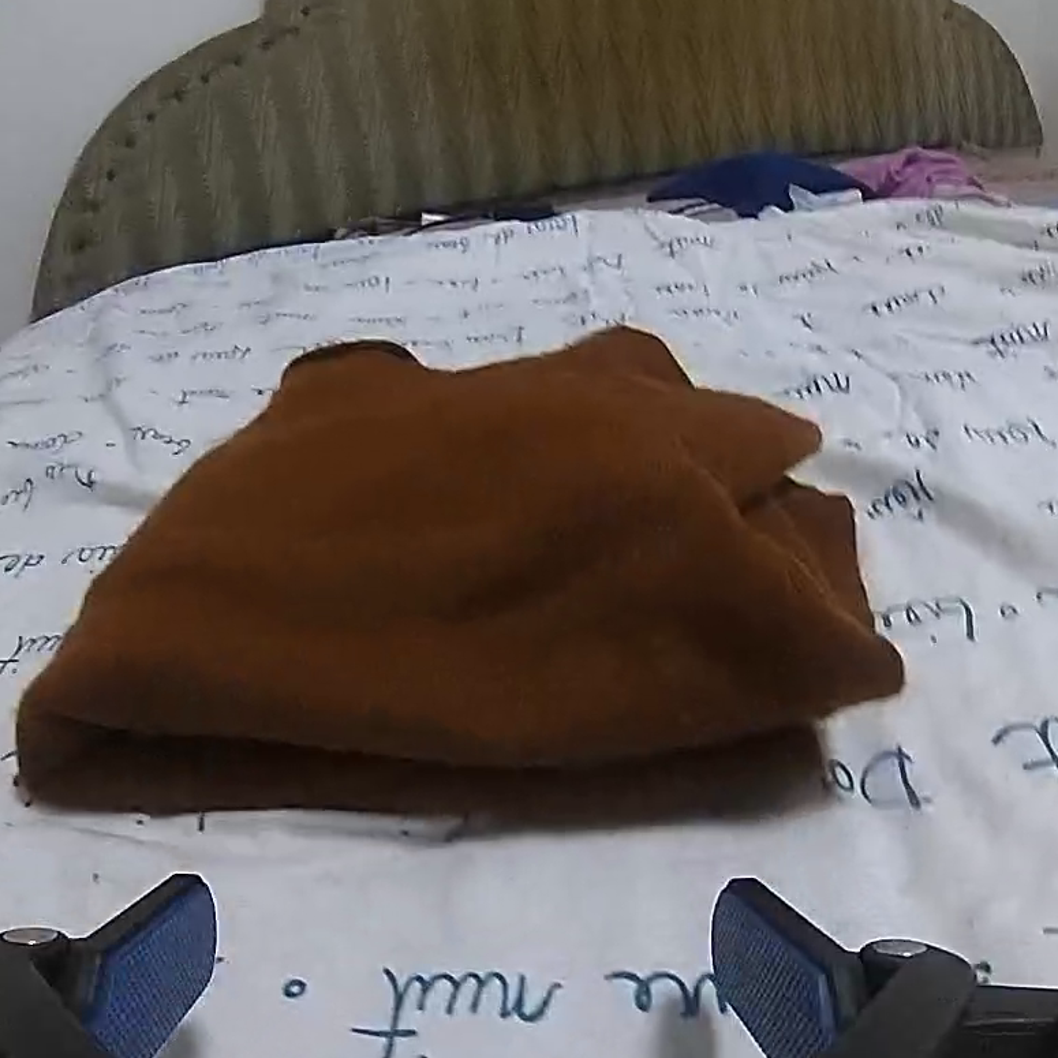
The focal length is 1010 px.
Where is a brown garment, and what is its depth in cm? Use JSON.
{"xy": [549, 582], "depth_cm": 20.9}
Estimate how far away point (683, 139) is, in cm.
152.3
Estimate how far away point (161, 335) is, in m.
0.59
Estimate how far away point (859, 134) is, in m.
1.69
